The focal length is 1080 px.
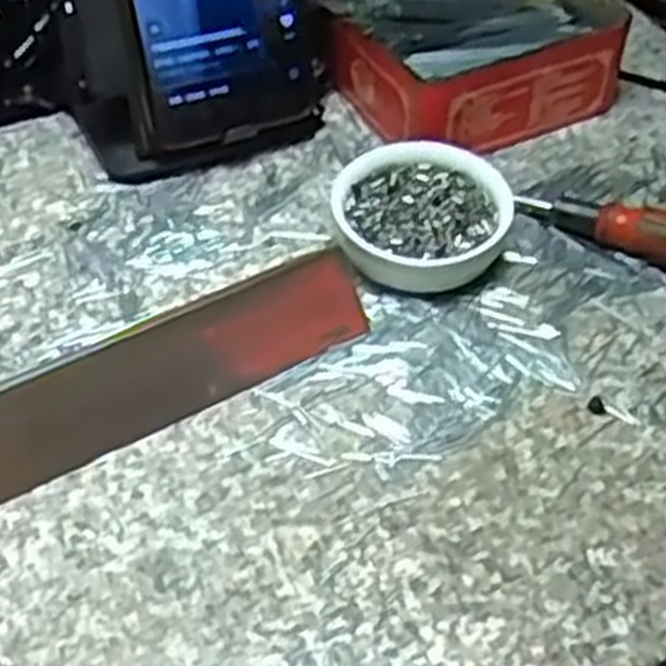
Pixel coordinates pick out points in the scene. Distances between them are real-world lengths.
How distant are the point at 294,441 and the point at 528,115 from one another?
0.213 metres

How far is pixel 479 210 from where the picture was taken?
446 millimetres

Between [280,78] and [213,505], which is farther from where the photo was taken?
[280,78]

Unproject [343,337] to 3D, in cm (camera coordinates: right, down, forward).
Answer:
(0.4, 0.2, 41.7)

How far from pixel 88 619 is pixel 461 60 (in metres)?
0.298

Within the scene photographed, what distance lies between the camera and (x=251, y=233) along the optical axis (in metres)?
0.465

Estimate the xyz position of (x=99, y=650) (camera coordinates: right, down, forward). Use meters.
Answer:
(-0.071, 0.096, 0.332)

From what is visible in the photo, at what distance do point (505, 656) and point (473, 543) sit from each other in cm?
4.1

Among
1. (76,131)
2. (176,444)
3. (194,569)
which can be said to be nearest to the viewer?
(194,569)

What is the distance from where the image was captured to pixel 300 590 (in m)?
0.347

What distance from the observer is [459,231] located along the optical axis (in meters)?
0.440

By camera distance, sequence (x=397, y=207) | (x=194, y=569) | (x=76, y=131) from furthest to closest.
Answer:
1. (x=76, y=131)
2. (x=397, y=207)
3. (x=194, y=569)

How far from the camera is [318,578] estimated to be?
1.147 ft

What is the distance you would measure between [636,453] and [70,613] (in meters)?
0.202

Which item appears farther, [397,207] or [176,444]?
[397,207]

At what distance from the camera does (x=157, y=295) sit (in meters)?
0.438

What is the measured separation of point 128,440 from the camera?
385 mm

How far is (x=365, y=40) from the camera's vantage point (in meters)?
0.484

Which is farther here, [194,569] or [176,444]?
[176,444]

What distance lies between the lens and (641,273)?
1.481 feet

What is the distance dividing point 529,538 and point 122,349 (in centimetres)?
15.5

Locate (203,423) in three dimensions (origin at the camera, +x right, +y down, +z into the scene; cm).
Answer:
(-4.7, 3.3, 39.3)

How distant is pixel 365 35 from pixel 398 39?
0.88 inches
